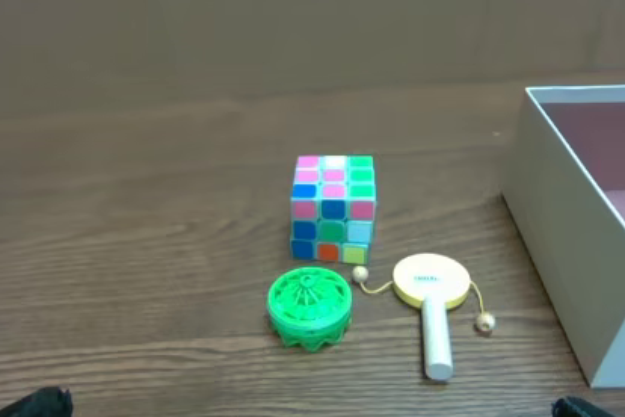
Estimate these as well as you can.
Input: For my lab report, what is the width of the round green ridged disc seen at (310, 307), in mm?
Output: 50 millimetres
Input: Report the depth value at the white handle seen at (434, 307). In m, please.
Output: 0.304 metres
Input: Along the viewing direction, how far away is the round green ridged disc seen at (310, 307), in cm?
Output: 29.6 centimetres
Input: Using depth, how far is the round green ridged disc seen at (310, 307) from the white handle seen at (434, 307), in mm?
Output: 77 millimetres
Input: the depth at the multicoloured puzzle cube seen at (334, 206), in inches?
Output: 12.8 inches
